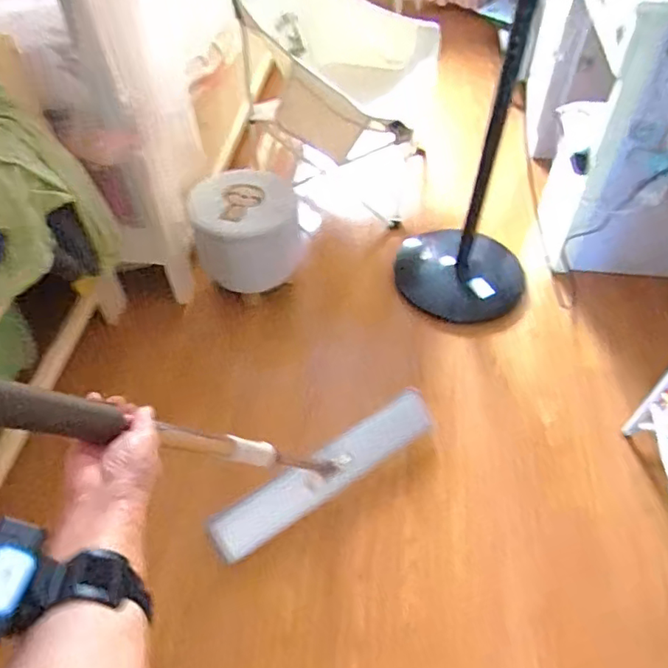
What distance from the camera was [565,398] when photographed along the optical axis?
135.7 cm

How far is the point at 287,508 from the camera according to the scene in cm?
109.7

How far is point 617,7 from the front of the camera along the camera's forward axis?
1.365 metres

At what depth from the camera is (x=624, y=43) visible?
47.07 inches

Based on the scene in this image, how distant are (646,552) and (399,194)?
149.0 cm

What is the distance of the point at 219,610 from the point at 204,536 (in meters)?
0.143

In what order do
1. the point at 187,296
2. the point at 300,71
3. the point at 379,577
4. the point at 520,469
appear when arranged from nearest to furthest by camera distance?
the point at 379,577 → the point at 520,469 → the point at 300,71 → the point at 187,296

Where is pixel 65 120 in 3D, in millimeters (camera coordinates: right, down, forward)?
(-554, -440, 1145)

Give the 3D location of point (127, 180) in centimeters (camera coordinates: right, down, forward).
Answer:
(-47.8, -35.5, 128.4)

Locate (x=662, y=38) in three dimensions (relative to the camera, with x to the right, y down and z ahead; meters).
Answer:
(0.685, -0.616, 1.159)

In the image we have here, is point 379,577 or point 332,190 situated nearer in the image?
point 379,577

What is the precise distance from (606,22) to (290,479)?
1.355m

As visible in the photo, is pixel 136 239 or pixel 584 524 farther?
pixel 136 239

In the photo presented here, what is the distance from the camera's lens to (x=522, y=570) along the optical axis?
1.112m

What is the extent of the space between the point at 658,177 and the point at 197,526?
1314 millimetres

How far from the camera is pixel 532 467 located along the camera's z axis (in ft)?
4.202

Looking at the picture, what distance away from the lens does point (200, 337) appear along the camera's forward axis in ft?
4.982

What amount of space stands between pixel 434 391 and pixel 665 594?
2.067 feet

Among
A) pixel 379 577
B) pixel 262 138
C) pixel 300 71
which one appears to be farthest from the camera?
pixel 262 138

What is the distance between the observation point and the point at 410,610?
105.2cm

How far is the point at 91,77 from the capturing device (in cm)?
112.0

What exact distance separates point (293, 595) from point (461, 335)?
771 mm

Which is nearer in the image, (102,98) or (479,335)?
(102,98)
